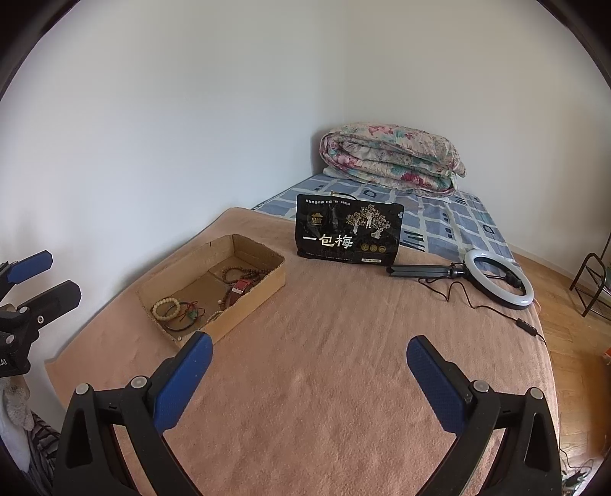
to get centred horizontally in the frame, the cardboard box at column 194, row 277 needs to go right.
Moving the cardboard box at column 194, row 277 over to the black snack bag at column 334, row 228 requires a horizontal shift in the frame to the right.
